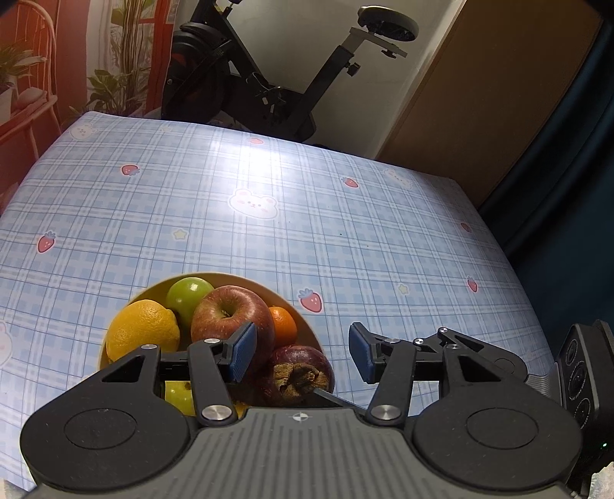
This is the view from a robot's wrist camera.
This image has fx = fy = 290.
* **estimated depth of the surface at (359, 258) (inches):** 13
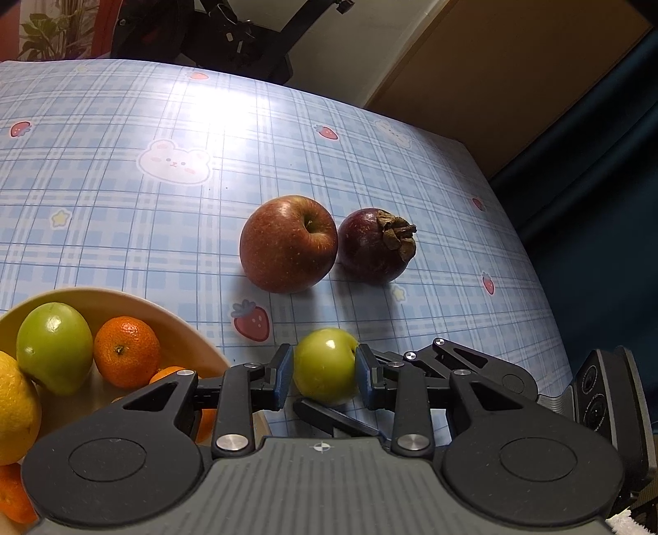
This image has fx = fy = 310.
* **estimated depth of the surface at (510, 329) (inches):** 12
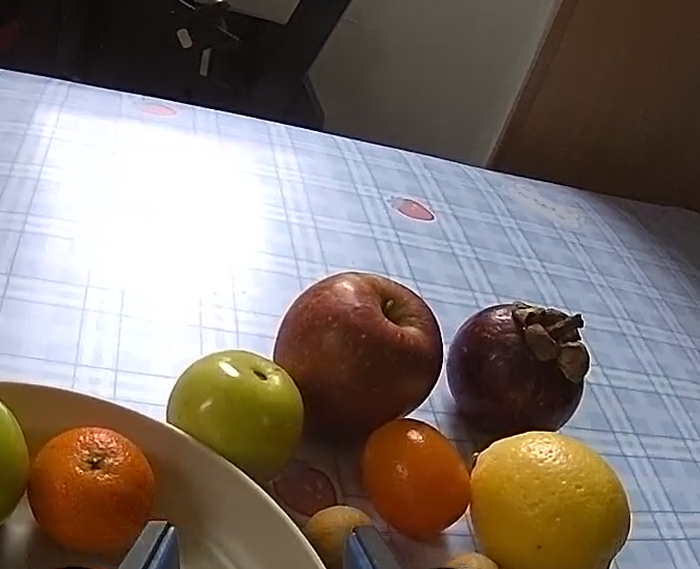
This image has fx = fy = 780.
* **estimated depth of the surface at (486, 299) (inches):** 16
